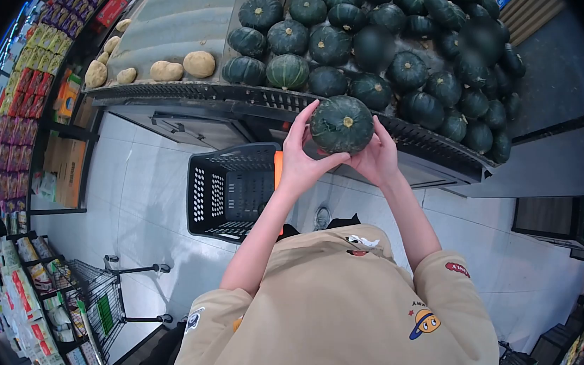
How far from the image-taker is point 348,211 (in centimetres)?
141.5

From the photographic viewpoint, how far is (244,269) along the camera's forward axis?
1.074 feet

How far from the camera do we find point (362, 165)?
34.7 centimetres

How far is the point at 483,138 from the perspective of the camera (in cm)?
37.5

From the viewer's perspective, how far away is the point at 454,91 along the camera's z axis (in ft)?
1.142

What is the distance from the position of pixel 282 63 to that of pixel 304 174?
0.255 metres

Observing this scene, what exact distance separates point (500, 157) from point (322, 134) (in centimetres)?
53.1

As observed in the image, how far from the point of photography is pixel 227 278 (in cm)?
33.2

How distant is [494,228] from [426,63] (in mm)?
1779

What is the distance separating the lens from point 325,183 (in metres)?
1.412

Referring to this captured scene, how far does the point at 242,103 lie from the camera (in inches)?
22.24

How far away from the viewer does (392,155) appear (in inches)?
11.72

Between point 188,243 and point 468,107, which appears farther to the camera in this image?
point 188,243

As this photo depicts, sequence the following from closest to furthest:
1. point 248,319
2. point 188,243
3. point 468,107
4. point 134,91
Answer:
point 248,319, point 468,107, point 134,91, point 188,243

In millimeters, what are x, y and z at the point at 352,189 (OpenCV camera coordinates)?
(410, 42, 1438)

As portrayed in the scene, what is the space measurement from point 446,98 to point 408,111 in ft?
0.335

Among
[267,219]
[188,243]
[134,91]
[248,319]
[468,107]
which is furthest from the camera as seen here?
[188,243]

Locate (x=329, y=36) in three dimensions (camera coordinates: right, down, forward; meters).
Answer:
(0.074, -0.302, 0.367)

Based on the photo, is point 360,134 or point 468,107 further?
point 468,107

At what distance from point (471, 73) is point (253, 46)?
471mm

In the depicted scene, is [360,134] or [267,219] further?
[267,219]

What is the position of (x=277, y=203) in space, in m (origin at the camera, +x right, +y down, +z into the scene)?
(-0.022, 0.032, 0.322)

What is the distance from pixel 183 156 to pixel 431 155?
5.329 ft
